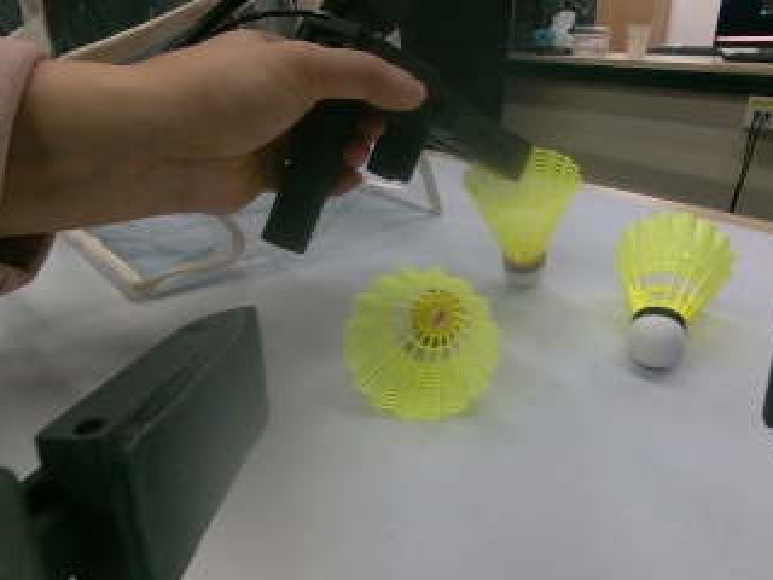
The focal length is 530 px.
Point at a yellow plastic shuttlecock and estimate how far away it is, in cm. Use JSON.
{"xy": [421, 329], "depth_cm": 25.8}
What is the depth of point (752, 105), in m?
1.410
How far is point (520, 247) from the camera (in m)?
0.319
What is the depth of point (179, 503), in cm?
6.4
